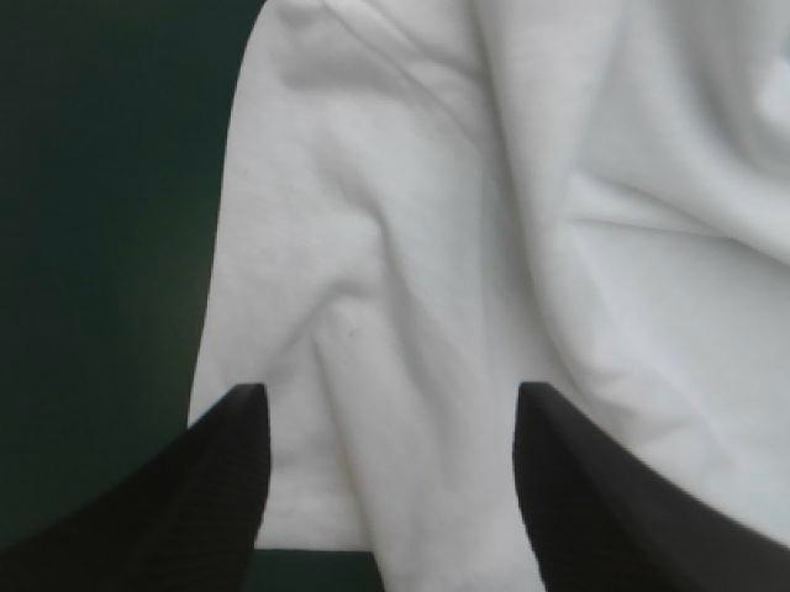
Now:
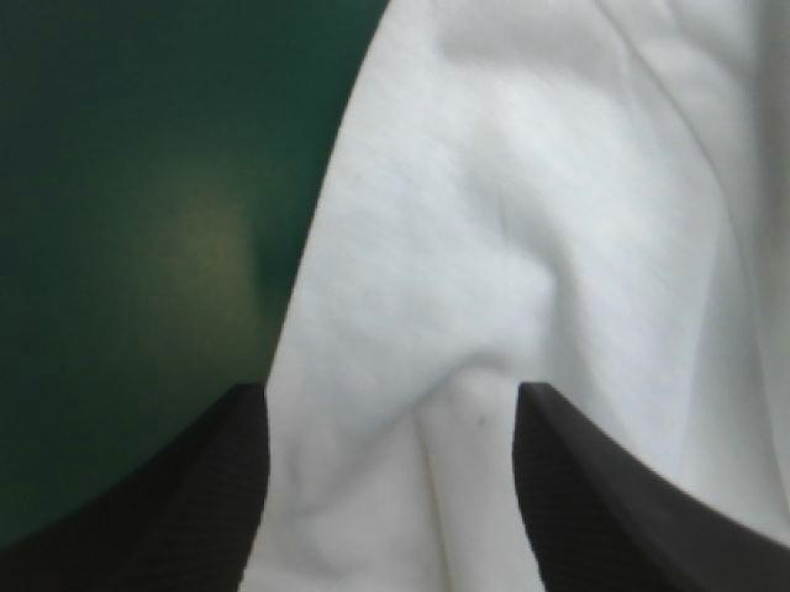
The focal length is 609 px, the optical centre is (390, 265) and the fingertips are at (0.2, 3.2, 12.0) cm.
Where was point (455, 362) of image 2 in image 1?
[325, 291]
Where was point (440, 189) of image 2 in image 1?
[301, 174]
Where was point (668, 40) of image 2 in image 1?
[423, 62]
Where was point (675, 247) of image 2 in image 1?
[454, 195]
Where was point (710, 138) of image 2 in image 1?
[466, 122]
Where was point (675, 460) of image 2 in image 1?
[478, 340]
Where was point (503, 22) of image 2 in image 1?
[315, 62]
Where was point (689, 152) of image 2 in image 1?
[455, 132]
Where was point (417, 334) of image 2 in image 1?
[299, 275]
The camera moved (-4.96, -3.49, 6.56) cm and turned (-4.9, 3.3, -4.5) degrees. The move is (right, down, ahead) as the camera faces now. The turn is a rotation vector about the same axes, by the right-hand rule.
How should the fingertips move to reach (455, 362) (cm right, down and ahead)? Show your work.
Match in image 1: (325, 291)
Lens distortion: small
Without the rotation = (325, 291) rotated by (4.9, -3.3, 4.5) degrees = (289, 232)
Parallax in x = 289 - 455 = -166 px
Pixels from centre = 289 - 390 = -101 px
Depth = (focal length * move right - pixels from centre * move ahead) / parallax = (609 * (-4.96) - (-101) * 6.56) / (-166) = (-3020.64 - (-662.56)) / (-166) = -2358.08 / (-166) = 14.2 cm
Right of the camera = (x - centre x) * depth / focal length = (455 - 390) * 14.2 / 609 = 1.5 cm
Down from the camera = (y - centre y) * depth / focal length = (362 - 265) * 14.2 / 609 = 2.3 cm
From the fingertips = (right, down, depth) - fingertips = (1.5, 2.3, 14.2) - (0.2, 3.2, 12.0) = (1.3, -0.9, 2.2) cm
Would closing now pinch that exact spot? no
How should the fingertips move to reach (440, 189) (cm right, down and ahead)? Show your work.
Match in image 1: (301, 174)
Lens distortion: small
Without the rotation = (301, 174) rotated by (4.9, -3.3, 4.5) degrees = (273, 110)
Parallax in x = 273 - 440 = -167 px
Pixels from centre = 273 - 390 = -117 px
Depth = (focal length * move right - pixels from centre * move ahead) / parallax = (609 * (-4.96) - (-117) * 6.56) / (-167) = (-3020.64 - (-767.52)) / (-167) = -2253.12 / (-167) = 13.5 cm
Right of the camera = (x - centre x) * depth / focal length = (440 - 390) * 13.5 / 609 = 1.1 cm
Down from the camera = (y - centre y) * depth / focal length = (189 - 265) * 13.5 / 609 = -1.7 cm
From the fingertips = (right, down, depth) - fingertips = (1.1, -1.7, 13.5) - (0.2, 3.2, 12.0) = (0.9, -4.9, 1.5) cm
Would closing now pinch that exact spot? no
